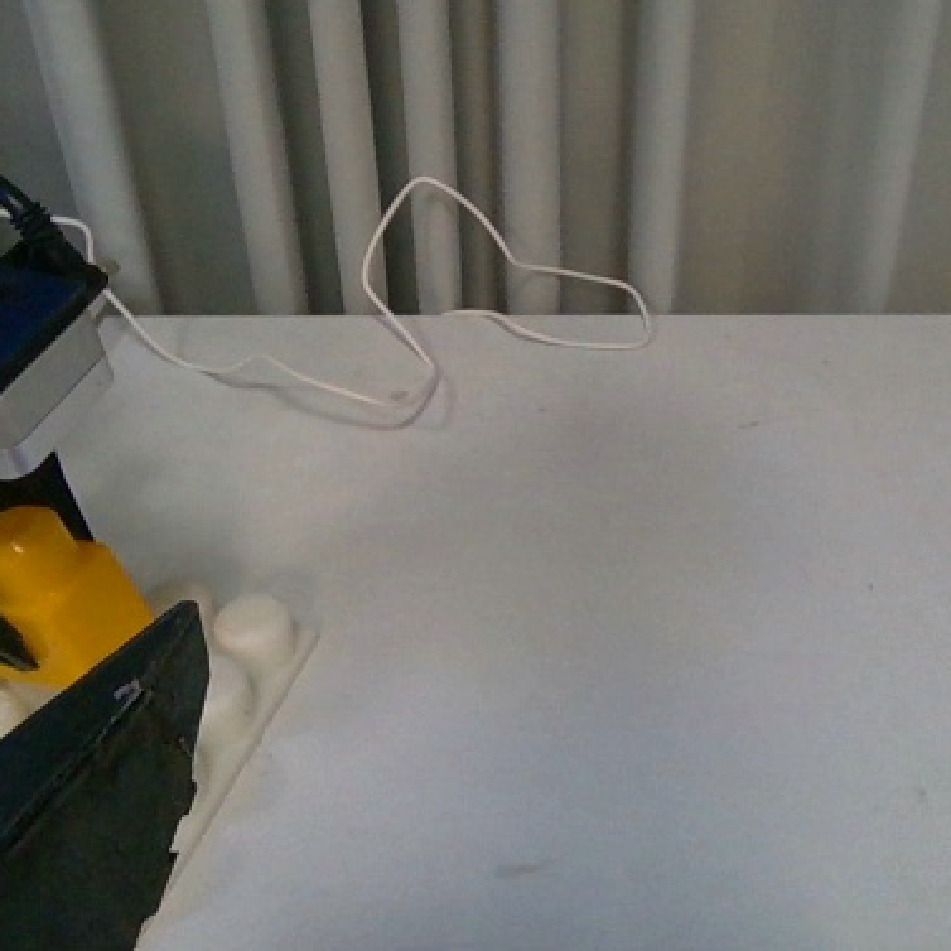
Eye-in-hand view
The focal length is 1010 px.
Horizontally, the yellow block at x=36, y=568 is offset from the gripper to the left.
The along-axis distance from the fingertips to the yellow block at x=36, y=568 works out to 5.7in.
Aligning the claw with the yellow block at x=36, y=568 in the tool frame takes 5.6in left and 4.4in down.
